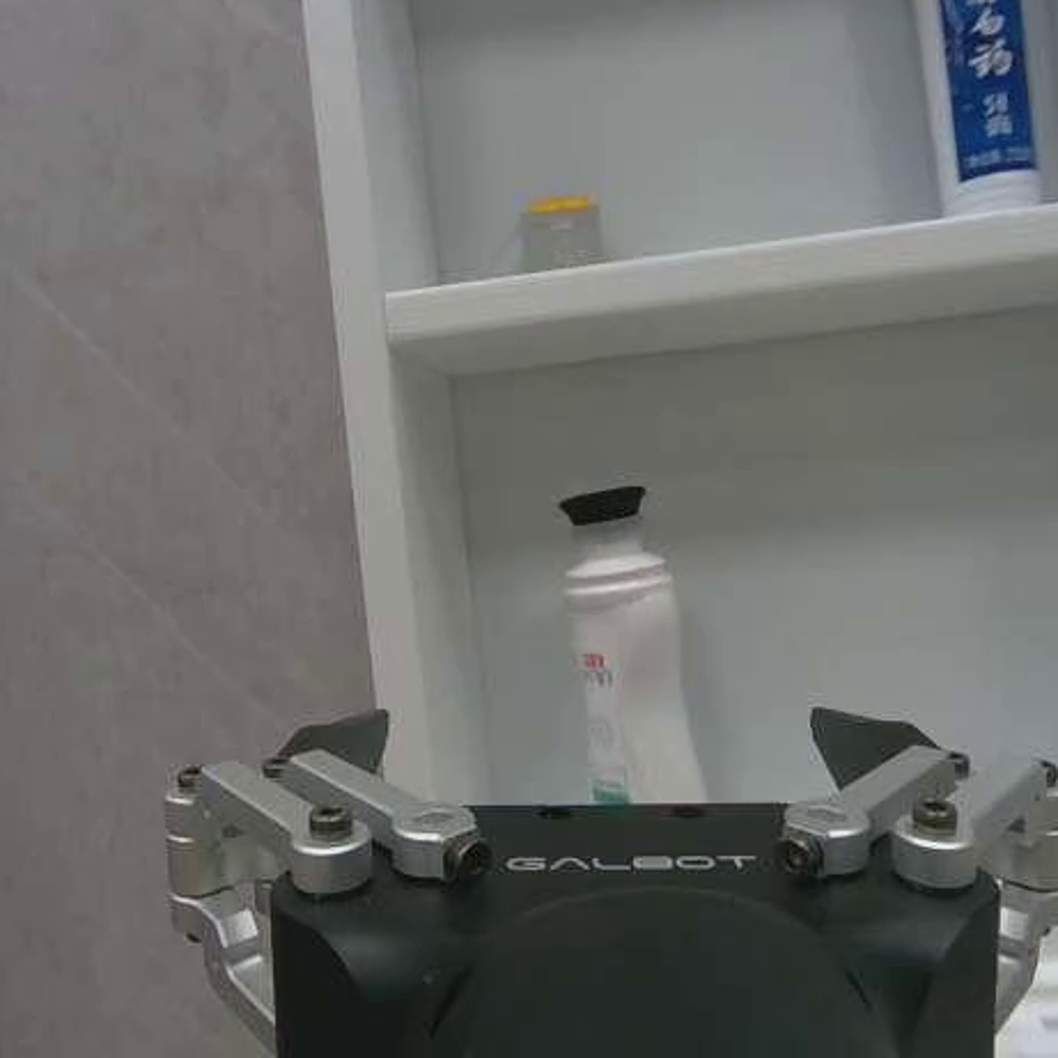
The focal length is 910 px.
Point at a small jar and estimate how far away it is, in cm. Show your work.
Pixel: (561, 235)
Opposite edges: (519, 237), (599, 230)
Apparent span = sqrt((599 - 519)^2 + (237 - 230)^2) = 80 px
Actual span: about 3.3 cm
Distance from the camera = focal length * actual span / apparent span = 910 * 3.3 / 80 = 37.5 cm
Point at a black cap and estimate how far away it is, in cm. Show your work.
Pixel: (604, 506)
Opposite edges: (566, 512), (643, 499)
Apparent span = sqrt((643 - 566)^2 + (512 - 499)^2) = 78 px
Actual span: about 2.9 cm
Distance from the camera = focal length * actual span / apparent span = 910 * 2.9 / 78 = 33.8 cm
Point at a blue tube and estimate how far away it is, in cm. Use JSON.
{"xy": [992, 69], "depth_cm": 33.8}
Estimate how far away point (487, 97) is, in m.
0.409
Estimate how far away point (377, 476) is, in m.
0.313
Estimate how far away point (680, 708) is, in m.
0.326
